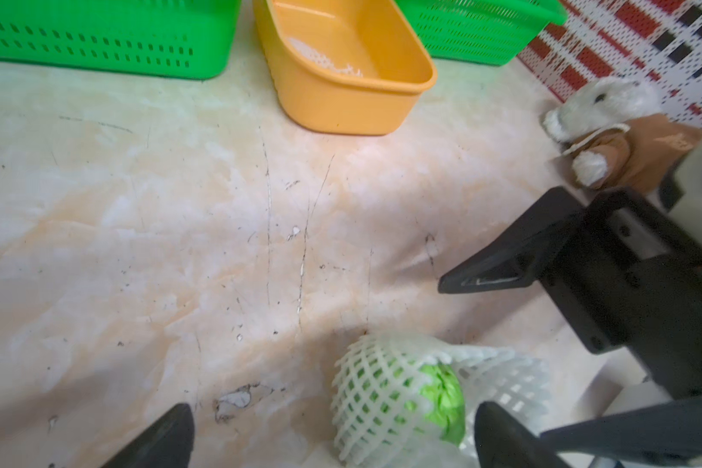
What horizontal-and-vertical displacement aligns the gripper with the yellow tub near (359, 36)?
3.5 cm right, 15.8 cm up

